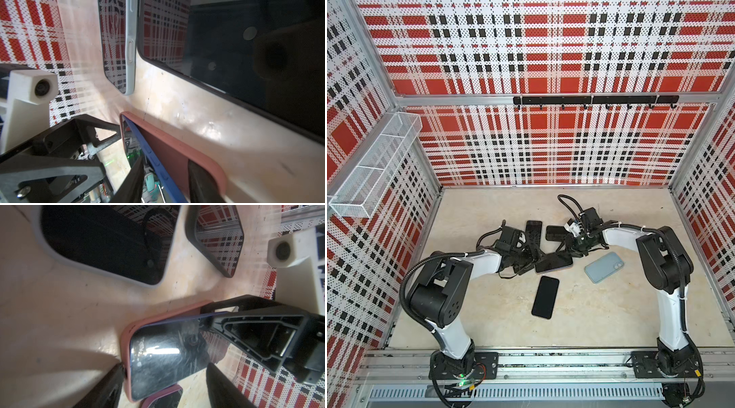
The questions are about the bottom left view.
How far from the tips of my gripper is the pink phone case near 125,345 in centimetres? Digits only.
3.7

